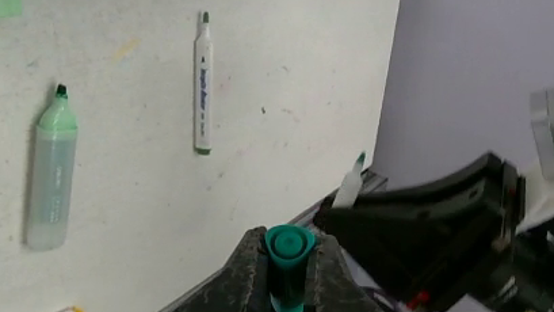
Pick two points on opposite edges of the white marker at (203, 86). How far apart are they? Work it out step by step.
True size ≈ 10.8 cm
Edges: (203, 12), (203, 153)
Size in the image = 153 - 12 = 141 px
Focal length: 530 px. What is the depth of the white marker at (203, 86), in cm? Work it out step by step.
Distance = focal length × true size / size in the image = 530 × 10.8 / 141 = 40.6 cm
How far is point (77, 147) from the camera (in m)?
0.335
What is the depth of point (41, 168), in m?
0.308
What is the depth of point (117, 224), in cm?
38.8
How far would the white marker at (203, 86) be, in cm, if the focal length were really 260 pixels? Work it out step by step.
Distance = focal length × true size / size in the image = 260 × 10.8 / 141 = 19.9 cm
